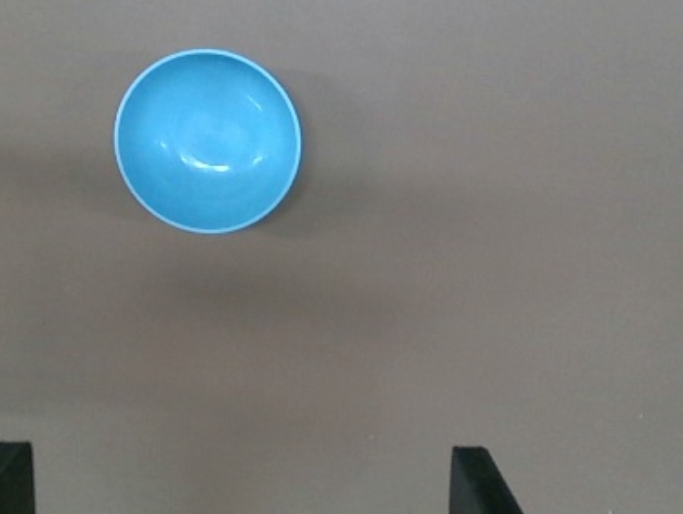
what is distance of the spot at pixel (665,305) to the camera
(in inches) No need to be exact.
24 in
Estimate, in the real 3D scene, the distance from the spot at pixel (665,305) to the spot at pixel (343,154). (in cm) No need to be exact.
30 cm
